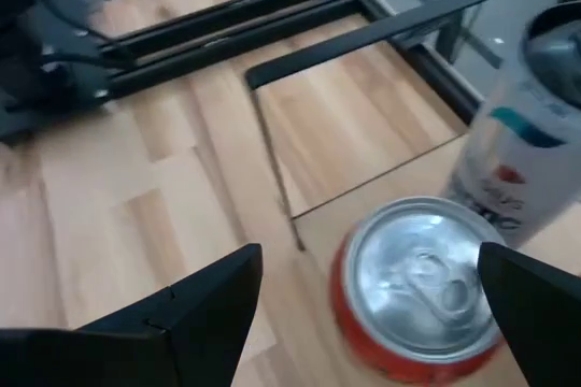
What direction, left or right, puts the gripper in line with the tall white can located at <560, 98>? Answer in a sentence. From the hand's current position, the tall white can located at <560, 98> is to the right.
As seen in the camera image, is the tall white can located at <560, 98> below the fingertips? No.
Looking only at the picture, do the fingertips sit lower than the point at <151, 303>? No.
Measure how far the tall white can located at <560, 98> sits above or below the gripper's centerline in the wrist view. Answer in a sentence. The up/down offset of the tall white can located at <560, 98> from the tool axis, in the gripper's frame, is 0.046 metres up.
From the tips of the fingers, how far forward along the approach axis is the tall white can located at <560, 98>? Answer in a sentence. The remaining forward travel before the fingers are even with the tall white can located at <560, 98> is 0.015 metres.
